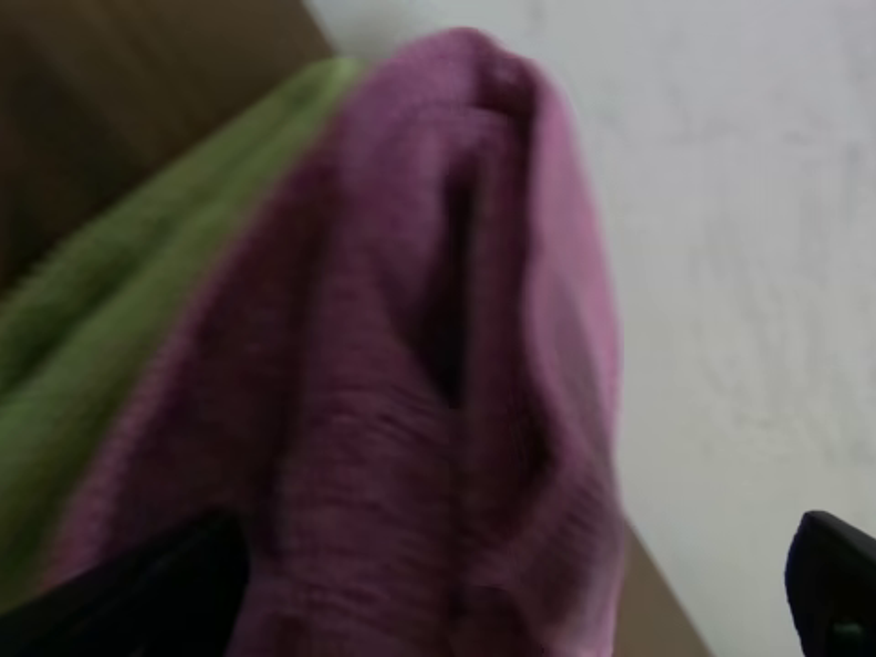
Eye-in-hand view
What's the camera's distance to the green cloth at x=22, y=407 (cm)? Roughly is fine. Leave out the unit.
10

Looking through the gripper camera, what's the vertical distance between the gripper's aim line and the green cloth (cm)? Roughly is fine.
up by 2

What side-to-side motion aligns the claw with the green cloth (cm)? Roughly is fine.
left by 8

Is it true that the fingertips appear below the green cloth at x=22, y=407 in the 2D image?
yes

